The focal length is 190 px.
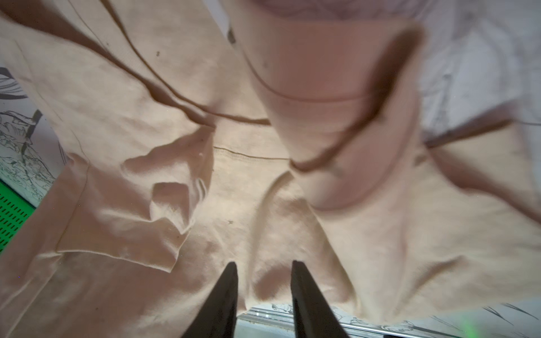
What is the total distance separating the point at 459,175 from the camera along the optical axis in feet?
0.34

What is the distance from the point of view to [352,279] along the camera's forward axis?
127 mm

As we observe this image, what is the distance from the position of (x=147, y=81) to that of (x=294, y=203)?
0.13m

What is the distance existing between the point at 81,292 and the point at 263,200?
0.666 feet

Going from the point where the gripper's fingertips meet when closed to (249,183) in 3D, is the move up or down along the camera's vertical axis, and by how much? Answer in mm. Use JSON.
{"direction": "up", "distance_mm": 37}

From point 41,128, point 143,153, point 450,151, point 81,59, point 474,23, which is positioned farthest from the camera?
point 41,128

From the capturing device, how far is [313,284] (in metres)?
0.08

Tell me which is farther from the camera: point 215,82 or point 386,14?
point 215,82

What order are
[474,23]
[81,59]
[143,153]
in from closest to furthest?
[474,23] < [81,59] < [143,153]

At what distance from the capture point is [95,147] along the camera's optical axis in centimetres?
18.7

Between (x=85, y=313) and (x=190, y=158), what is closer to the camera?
(x=190, y=158)

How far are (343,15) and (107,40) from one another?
0.14m

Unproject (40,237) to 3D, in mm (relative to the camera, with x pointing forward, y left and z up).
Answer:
(165, 195, -58)

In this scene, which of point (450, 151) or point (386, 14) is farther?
point (450, 151)

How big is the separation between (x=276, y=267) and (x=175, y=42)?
0.17m

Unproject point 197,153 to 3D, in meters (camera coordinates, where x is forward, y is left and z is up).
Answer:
(0.132, 0.048, 0.008)

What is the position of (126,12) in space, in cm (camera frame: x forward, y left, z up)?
(10.3, 7.6, 7.7)

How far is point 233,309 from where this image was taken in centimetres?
8.4

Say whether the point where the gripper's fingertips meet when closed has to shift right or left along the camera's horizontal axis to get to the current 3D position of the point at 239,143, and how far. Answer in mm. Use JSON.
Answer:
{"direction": "left", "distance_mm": 19}

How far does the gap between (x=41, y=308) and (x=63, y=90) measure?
18.6 centimetres

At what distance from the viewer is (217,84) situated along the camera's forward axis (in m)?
0.11

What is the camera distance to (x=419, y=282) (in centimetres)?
17.3

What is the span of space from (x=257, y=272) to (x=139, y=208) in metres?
0.13

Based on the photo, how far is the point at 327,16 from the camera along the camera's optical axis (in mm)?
80

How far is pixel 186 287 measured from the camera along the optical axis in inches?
7.82

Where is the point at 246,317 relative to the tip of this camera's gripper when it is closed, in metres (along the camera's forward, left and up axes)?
(0.358, 0.047, -0.288)

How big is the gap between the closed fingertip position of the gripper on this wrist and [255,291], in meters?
0.09
